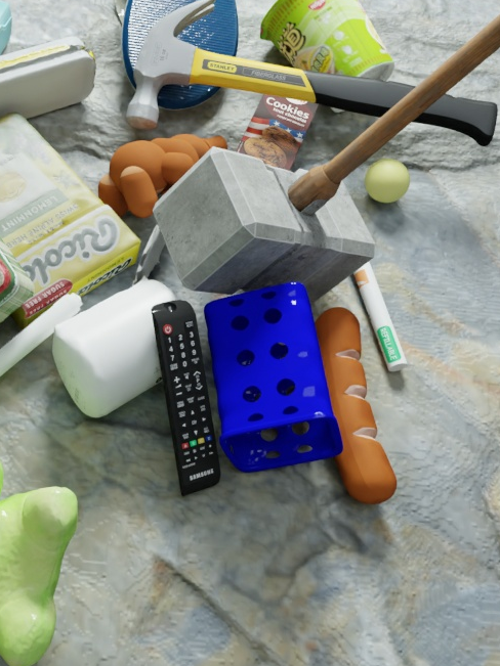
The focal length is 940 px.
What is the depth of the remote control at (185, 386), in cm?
69.7
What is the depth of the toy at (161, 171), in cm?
82.5
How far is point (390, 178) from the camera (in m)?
0.84
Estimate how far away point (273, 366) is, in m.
0.67
